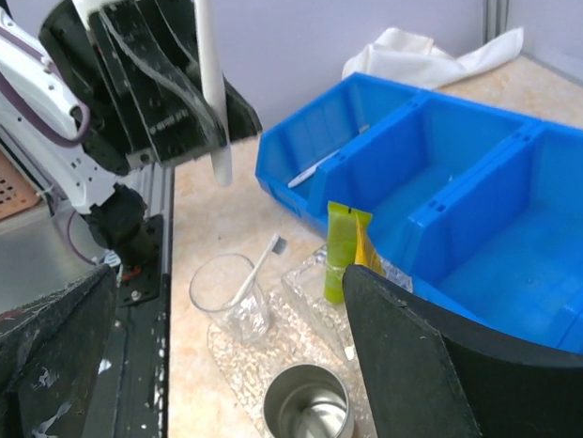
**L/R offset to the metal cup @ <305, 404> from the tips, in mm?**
I'd say 66 millimeters right.

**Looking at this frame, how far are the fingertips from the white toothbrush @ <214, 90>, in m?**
About 0.088 meters.

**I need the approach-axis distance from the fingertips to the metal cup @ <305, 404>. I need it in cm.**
The metal cup @ <305, 404>: 3.6 centimeters.

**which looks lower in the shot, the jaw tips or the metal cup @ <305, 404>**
In the shot, the metal cup @ <305, 404> appears lower than the jaw tips.

